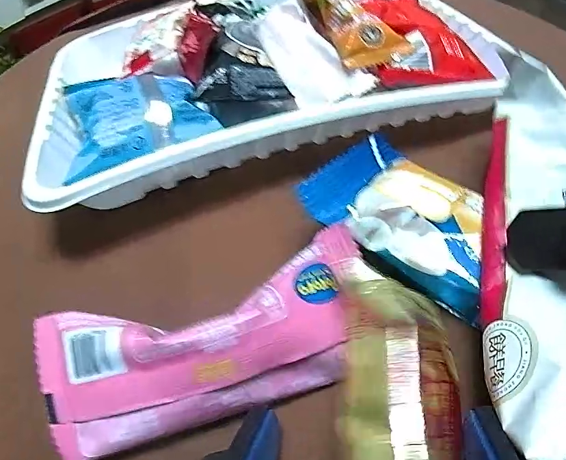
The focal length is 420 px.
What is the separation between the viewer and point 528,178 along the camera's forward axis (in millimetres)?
122

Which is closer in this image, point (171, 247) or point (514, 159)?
point (514, 159)

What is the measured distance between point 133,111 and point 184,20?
0.088m

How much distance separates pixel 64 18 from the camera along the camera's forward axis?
1503 mm

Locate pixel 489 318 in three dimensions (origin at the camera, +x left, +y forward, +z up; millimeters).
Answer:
(-55, 101, -23)

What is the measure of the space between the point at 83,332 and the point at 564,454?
13.4 cm

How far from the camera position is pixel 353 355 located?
0.107 m

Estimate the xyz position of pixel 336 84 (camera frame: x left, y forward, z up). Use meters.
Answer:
(-0.025, 0.209, 0.076)

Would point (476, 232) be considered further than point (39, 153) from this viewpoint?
No

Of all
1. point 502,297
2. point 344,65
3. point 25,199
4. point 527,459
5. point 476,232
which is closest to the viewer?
point 527,459

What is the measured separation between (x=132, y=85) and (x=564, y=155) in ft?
0.637

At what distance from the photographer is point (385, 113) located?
0.185 meters

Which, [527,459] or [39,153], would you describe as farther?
[39,153]

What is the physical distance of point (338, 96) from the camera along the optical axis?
20.4 cm

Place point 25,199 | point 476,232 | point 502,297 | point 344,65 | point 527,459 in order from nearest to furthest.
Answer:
point 527,459
point 502,297
point 476,232
point 25,199
point 344,65

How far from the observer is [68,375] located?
0.364 ft

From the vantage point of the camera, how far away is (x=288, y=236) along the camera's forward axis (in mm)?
166

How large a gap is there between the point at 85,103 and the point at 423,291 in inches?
7.38

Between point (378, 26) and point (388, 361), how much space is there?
18.3 centimetres

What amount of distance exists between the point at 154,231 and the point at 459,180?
136 millimetres

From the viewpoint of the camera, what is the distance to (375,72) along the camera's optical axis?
0.202 m

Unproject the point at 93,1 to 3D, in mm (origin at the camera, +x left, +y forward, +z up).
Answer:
(872, 1519, 1024)

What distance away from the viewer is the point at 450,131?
0.203 m
